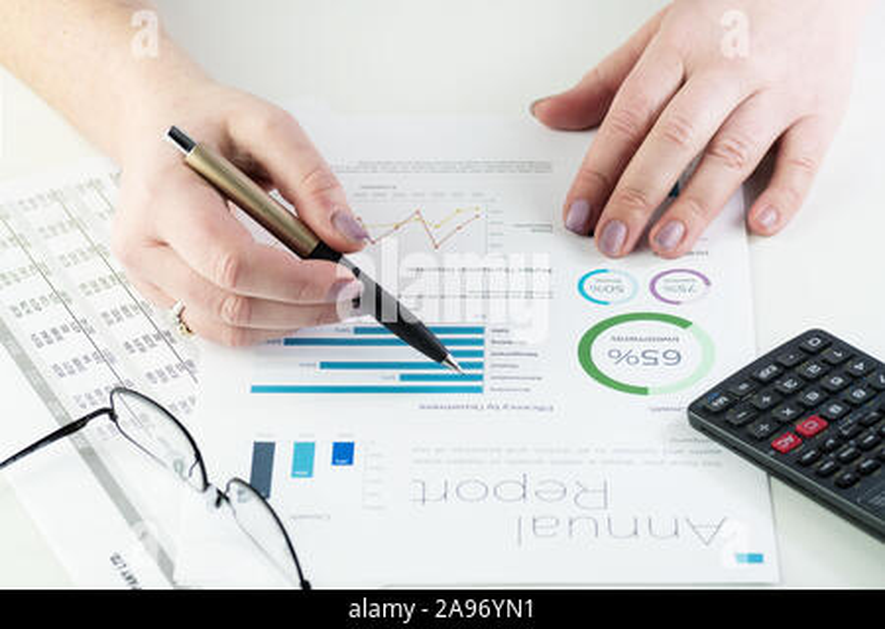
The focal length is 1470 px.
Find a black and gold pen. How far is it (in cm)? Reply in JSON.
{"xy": [309, 244], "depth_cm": 55.8}
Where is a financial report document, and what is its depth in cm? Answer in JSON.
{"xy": [520, 398], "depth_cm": 54.3}
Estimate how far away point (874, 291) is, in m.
0.574
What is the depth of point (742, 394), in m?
0.529
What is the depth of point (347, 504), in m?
0.513
